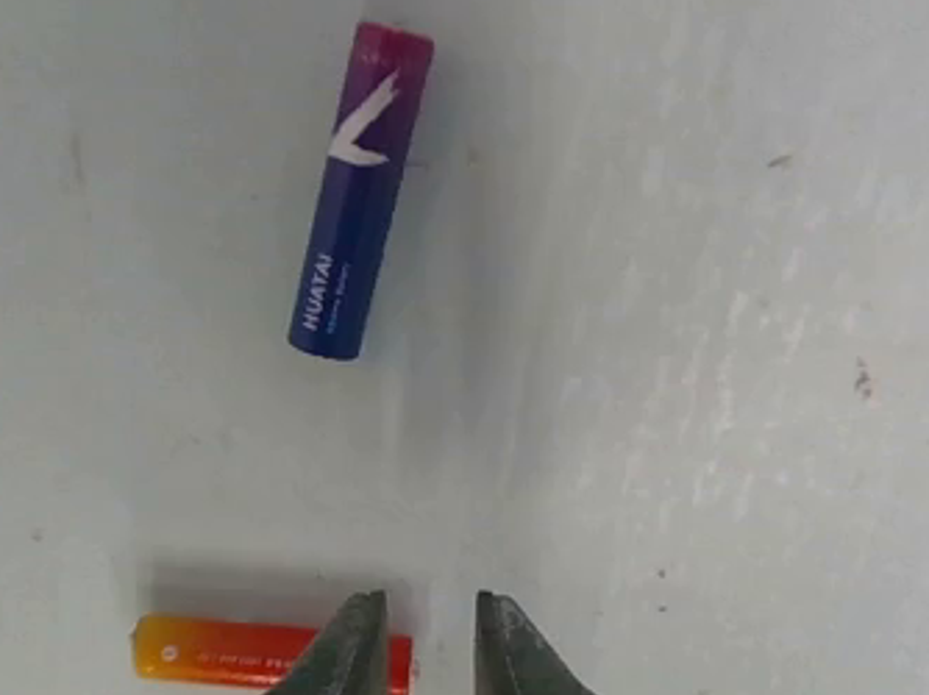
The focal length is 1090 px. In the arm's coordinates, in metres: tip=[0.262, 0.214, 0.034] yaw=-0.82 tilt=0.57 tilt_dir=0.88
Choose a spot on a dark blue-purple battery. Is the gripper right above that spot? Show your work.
Dark blue-purple battery: at (390, 59)
Where the gripper would land: (441, 565)
Gap right in the image ≈ -0.005 m
Gap up in the image ≈ 0.071 m
Image right, in the arm's axes = (cos(yaw), sin(yaw)) = (cos(-0.82), sin(-0.82)) = (0.682, -0.731)
Image up, in the arm's axes = (-sin(yaw), cos(yaw)) = (0.731, 0.682)
Move = gap right × image right + gap up × image up = -0.005 × (0.682, -0.731) + 0.071 × (0.731, 0.682) = (0.048, 0.052) m
Goal = tip + move = (0.262, 0.214) + (0.048, 0.052) = (0.310, 0.266) m
Distance to move = √(0.048² + 0.052²) = 0.071 m
Lined up (within 0.02 m)? 0.071 ≥ 0.02, so no
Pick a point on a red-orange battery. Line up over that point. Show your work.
Red-orange battery: at (182, 649)
Where the gripper would land: (441, 565)
Gap right in the image ≈ -0.040 m
Gap up in the image ≈ -0.013 m
Image right, in the arm's axes = (cos(yaw), sin(yaw)) = (cos(-0.82), sin(-0.82)) = (0.682, -0.731)
Image up, in the arm's axes = (-sin(yaw), cos(yaw)) = (0.731, 0.682)
Move = gap right × image right + gap up × image up = -0.040 × (0.682, -0.731) + (-0.013) × (0.731, 0.682) = (-0.037, 0.020) m
Goal = tip + move = (0.262, 0.214) + (-0.037, 0.020) = (0.225, 0.234) m
Distance to move = √((-0.037)² + 0.020²) = 0.042 m
Lined up before the move (within 0.02 m)? 0.042 ≥ 0.02, so no
